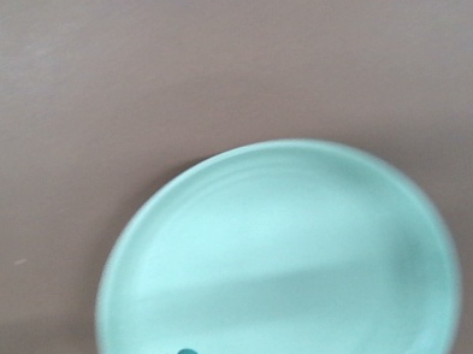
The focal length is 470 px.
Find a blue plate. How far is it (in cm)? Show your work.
Pixel: (291, 257)
Edge pixels: (114, 247), (458, 318)
Apparent size = √((458 − 114)² + (318 − 247)²) = 351 px
True size ≈ 19.6 cm
Depth = focal length × true size / apparent size = 470 × 19.6 / 351 = 26.2 cm
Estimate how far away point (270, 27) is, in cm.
24.4
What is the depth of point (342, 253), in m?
0.27
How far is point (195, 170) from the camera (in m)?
0.23
